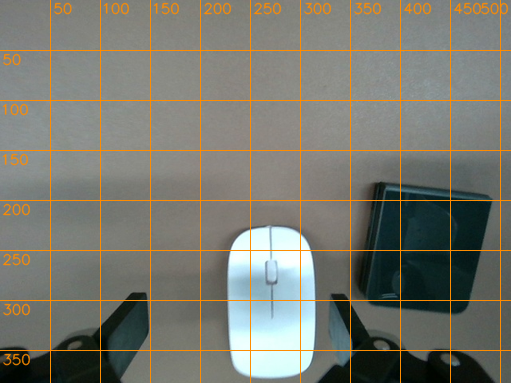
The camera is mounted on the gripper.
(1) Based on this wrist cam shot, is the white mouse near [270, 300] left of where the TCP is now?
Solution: no
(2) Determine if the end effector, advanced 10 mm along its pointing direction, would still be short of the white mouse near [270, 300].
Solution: yes
